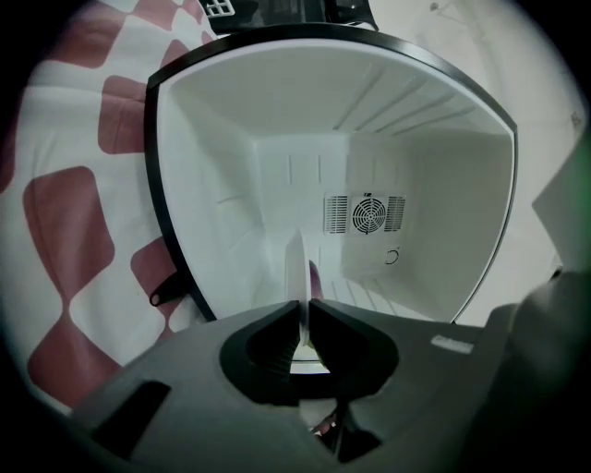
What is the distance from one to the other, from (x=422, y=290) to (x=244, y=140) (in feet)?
1.631

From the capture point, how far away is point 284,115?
0.162m

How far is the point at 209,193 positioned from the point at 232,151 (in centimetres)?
8.7

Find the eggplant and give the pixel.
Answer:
(316, 276)

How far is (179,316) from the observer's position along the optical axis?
0.405 feet

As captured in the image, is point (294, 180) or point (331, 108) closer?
point (331, 108)

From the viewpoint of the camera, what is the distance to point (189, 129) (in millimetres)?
92

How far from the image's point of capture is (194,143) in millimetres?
103

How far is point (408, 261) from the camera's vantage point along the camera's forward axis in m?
0.312

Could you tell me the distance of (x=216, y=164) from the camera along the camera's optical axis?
14.4 cm

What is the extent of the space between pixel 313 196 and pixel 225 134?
191mm

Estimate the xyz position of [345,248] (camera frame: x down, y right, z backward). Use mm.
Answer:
(33, 118, -331)

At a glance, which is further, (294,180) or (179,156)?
(294,180)

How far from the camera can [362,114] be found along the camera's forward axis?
15.1 cm

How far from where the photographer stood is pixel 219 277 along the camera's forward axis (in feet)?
0.493

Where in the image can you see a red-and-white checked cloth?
(66, 231)

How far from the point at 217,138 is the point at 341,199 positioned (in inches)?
9.55

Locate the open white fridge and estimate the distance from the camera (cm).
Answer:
[231, 166], 17.9 cm

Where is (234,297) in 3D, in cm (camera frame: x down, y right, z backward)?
(8.8, -9.0, -17.7)

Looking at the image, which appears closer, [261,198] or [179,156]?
[179,156]

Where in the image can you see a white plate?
[298,269]
